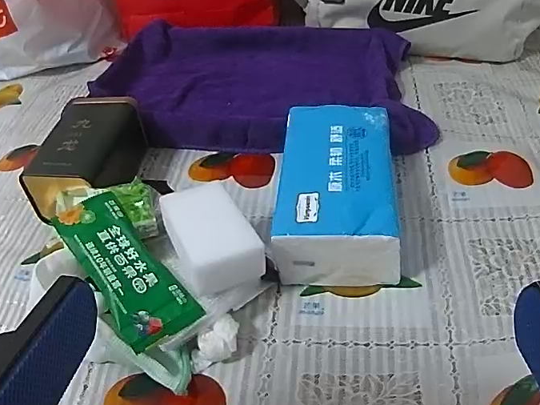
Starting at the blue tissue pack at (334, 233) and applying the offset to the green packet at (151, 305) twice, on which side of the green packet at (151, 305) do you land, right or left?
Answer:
left
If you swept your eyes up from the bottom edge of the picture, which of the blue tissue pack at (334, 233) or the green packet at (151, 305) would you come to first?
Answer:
the green packet
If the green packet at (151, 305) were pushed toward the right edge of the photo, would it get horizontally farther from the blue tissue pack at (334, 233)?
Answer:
no
